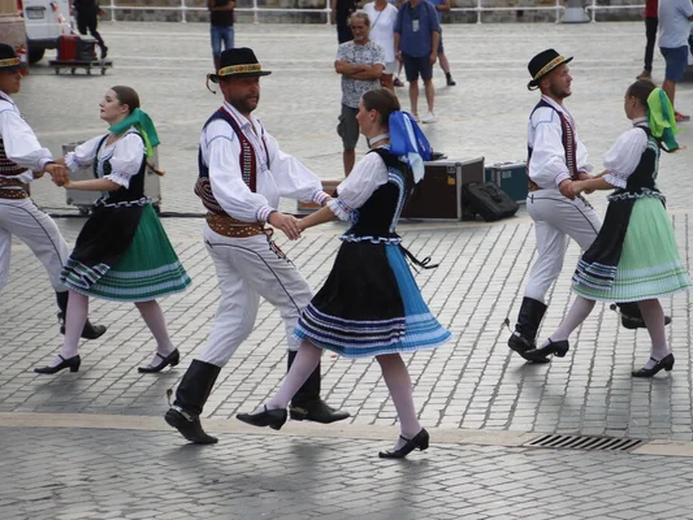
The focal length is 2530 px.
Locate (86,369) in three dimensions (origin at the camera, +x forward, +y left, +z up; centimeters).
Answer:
(1512, 156, -66)

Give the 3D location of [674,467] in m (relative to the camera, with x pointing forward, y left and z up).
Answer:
(11.49, -1.49, -0.94)

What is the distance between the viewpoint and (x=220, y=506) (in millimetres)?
10862

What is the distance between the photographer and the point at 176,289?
48.4 feet

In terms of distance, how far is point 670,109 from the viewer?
14.0 m

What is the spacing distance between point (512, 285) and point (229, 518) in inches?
313

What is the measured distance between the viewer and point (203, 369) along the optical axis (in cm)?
1247

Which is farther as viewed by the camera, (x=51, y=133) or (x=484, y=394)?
(x=51, y=133)

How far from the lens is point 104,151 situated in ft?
47.7

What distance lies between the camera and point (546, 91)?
1480 cm

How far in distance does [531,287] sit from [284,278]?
2951 millimetres

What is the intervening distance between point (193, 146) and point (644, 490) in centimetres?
2012

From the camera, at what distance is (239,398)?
13.9m

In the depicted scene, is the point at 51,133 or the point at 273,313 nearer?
the point at 273,313

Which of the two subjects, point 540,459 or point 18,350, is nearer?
point 540,459

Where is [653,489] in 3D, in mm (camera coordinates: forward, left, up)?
(10965, -1332, -996)

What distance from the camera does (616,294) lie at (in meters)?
13.9

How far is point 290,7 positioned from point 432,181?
1544 inches

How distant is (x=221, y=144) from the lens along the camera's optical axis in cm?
1210

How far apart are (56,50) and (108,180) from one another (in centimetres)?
3487

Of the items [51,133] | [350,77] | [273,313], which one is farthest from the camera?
[51,133]

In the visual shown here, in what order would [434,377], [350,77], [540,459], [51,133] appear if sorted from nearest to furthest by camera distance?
1. [540,459]
2. [434,377]
3. [350,77]
4. [51,133]

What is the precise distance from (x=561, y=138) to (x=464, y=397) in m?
1.73
